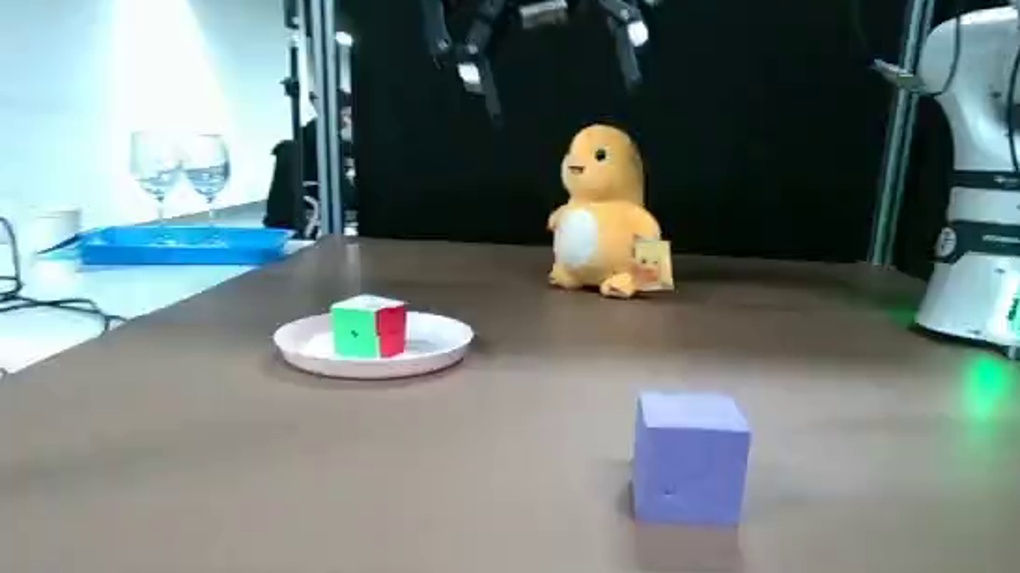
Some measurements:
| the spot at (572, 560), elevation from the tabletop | 0.0 centimeters |
